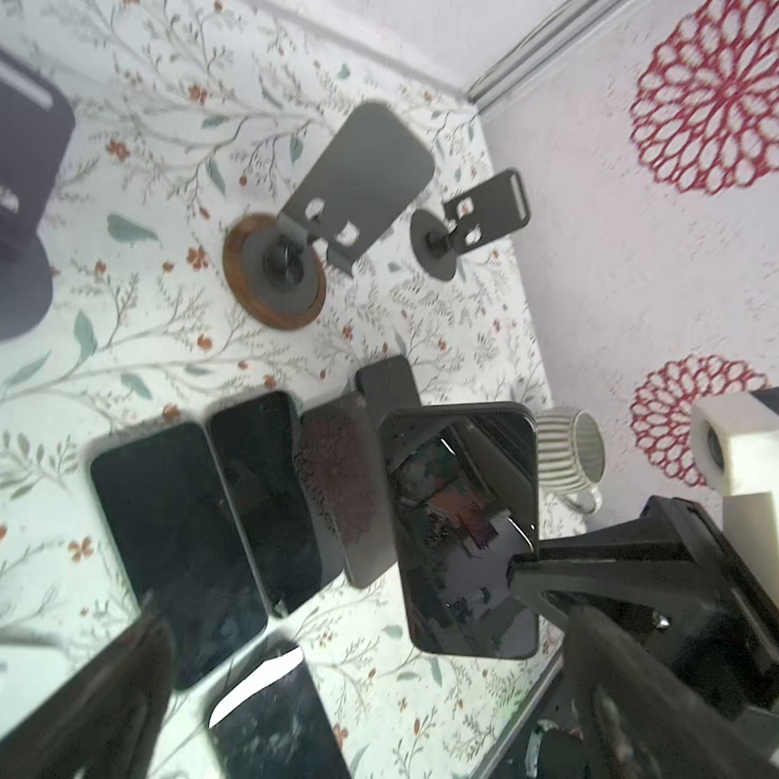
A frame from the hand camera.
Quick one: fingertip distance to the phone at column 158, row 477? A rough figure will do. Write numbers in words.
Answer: Nine inches.
